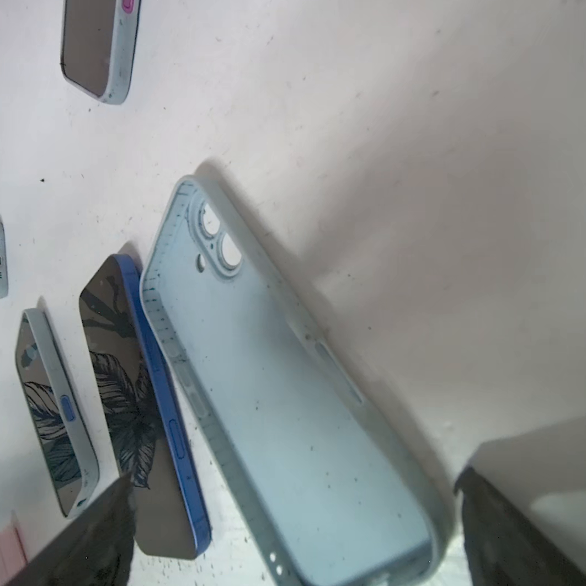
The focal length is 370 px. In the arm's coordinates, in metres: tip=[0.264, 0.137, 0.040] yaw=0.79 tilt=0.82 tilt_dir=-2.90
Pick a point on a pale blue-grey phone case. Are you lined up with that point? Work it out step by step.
Pale blue-grey phone case: at (347, 516)
Spot straight below the gripper: (366, 451)
Gap right in the picture ~ -0.006 m
Gap up in the picture ~ -0.023 m
Picture right, in the arm's axes = (cos(yaw), sin(yaw)) = (cos(0.79), sin(0.79)) = (0.704, 0.710)
Picture up, in the arm's axes = (-sin(yaw), cos(yaw)) = (-0.710, 0.704)
Move = gap right * picture right + gap up * picture up = -0.006 * (0.704, 0.710) + (-0.023) * (-0.710, 0.704) = (0.012, -0.020) m
New position = tip + move = (0.264, 0.137) + (0.012, -0.020) = (0.276, 0.117) m
Distance to move = sqrt(0.012**2 + (-0.020)**2) = 0.023 m
Lined up (within 0.02 m)? 0.023 >= 0.02, so no
